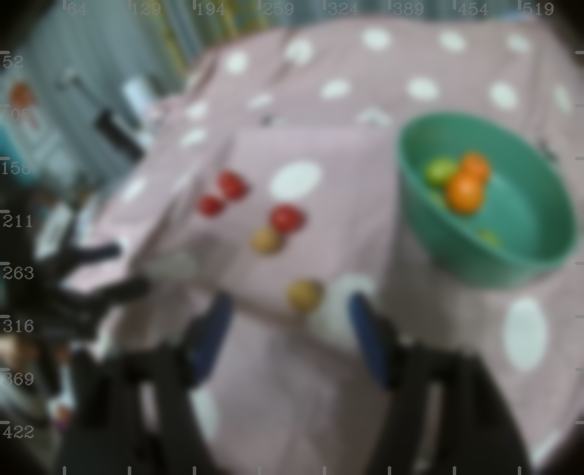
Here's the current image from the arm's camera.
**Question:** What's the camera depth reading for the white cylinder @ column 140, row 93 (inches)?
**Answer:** About 31 inches from the camera.

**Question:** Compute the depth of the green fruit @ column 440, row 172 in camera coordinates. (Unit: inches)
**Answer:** Depth: 8 inches.

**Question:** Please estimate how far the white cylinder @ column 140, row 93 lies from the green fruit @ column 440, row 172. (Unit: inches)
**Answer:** roughly 52 inches

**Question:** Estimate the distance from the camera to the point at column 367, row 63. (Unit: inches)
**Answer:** Approximately 15 inches.

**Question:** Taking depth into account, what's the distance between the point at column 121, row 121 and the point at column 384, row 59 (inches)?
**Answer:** I get 56 inches.

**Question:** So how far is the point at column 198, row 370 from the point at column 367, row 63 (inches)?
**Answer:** I get 23 inches.

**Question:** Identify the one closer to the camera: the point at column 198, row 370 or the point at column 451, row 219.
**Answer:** Pretty sure it's the point at column 198, row 370.

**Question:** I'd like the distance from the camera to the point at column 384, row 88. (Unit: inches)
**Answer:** It's 15 inches away.

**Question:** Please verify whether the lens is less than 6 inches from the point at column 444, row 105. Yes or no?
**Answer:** No.

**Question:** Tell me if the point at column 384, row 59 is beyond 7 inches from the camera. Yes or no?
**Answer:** Yes.

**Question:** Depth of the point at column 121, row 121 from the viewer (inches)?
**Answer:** Depth: 37 inches.

